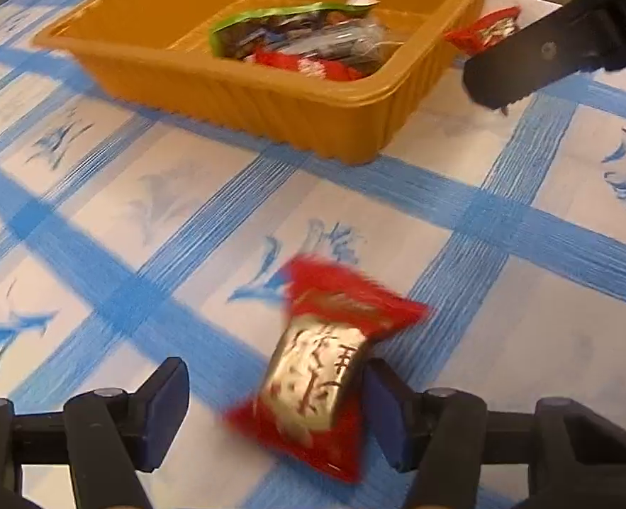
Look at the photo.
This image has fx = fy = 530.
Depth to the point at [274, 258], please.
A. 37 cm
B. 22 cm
B
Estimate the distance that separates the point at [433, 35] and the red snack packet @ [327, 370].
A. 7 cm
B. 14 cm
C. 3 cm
B
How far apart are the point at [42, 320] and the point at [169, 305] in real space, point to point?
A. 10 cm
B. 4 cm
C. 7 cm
C
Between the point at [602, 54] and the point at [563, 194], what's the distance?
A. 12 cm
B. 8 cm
A
